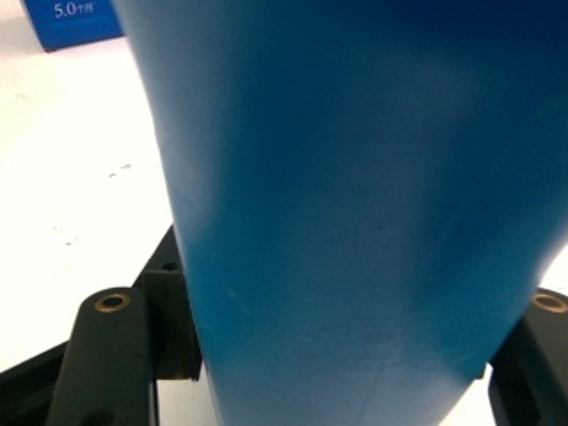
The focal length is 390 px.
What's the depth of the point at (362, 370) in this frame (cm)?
Maybe 6.3 cm.
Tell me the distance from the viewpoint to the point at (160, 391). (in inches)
Around 5.9 in.
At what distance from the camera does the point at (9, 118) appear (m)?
I'd say 0.264 m.
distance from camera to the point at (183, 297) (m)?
The camera is 0.081 m from the point at (183, 297).
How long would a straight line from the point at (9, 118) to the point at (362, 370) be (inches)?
Roughly 11.9 in.
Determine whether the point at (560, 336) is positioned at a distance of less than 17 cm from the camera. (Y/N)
Y
